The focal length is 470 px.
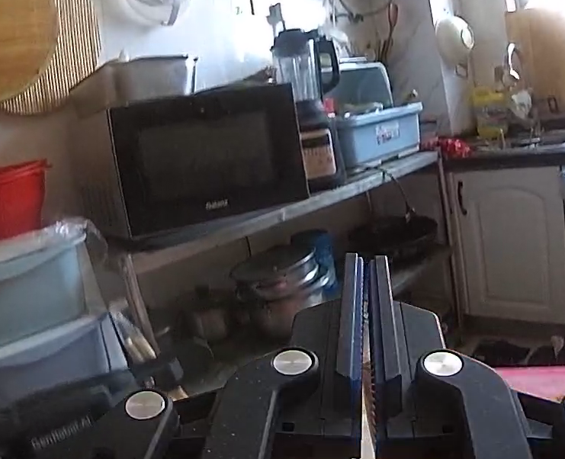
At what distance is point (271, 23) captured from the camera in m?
1.524

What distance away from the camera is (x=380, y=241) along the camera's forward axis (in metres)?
1.574

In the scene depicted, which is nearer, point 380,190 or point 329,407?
point 329,407

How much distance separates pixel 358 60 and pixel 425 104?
16.31 inches

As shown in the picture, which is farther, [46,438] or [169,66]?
[169,66]

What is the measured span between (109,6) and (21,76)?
33.9cm

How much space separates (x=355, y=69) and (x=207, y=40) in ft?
1.717

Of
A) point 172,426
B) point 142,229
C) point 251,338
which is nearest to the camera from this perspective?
point 172,426

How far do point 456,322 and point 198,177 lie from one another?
1.184m

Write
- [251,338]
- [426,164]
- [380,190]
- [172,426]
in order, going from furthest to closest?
[380,190] → [426,164] → [251,338] → [172,426]

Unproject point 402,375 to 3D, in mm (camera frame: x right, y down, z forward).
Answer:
(21, 28, 83)

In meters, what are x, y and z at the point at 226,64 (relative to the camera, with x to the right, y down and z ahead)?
(-0.191, -0.515, 1.421)

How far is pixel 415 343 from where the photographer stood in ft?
0.302

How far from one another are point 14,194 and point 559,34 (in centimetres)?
198.2

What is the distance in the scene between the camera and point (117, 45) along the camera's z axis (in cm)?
117.3

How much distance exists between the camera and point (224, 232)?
3.227 feet

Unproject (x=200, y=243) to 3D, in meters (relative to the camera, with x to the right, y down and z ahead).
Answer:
(-0.167, 0.031, 0.952)

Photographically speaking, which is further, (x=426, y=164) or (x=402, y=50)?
(x=402, y=50)

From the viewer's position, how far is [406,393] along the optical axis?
0.080 metres

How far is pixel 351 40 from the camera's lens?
5.877ft

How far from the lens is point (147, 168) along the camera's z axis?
34.80 inches

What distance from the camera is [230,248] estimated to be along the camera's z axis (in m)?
1.462

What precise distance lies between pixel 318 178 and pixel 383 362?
3.781 feet
